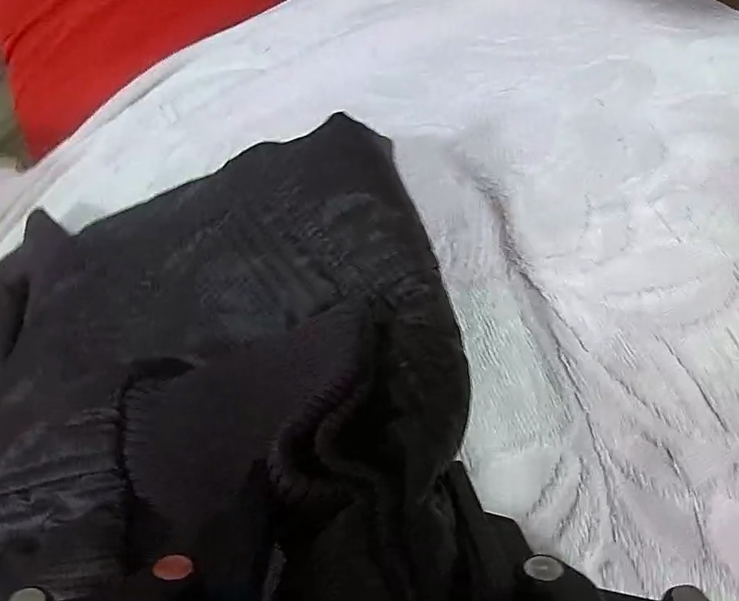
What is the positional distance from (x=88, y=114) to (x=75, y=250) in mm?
379

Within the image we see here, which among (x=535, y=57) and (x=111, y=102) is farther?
(x=111, y=102)

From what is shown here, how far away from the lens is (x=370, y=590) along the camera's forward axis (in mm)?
89

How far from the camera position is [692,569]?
0.105 metres

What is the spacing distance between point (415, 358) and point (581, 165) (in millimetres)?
137

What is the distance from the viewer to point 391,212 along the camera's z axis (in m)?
0.154

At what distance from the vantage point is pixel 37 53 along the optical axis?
0.546 m

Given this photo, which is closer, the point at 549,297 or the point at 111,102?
the point at 549,297

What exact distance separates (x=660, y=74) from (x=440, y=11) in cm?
18.3

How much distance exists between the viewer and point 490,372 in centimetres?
16.3

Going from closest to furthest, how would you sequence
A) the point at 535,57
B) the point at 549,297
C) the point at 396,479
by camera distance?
the point at 396,479, the point at 549,297, the point at 535,57

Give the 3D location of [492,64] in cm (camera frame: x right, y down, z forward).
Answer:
(7.4, -14.2, 27.2)

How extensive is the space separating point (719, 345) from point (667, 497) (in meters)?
0.055

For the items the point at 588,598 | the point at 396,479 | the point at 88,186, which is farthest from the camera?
the point at 88,186

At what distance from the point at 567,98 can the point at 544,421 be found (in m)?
0.173

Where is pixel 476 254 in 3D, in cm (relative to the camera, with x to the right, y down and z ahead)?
(4.2, -1.8, 19.3)

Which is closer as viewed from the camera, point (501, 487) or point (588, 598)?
point (588, 598)

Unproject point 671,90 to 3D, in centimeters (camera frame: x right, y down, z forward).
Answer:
(16.1, -11.5, 21.6)

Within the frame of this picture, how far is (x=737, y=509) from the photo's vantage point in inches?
4.28

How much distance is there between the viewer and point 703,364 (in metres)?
0.137

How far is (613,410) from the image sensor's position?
141 millimetres

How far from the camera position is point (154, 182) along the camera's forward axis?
0.319m

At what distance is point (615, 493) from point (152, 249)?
0.215 m
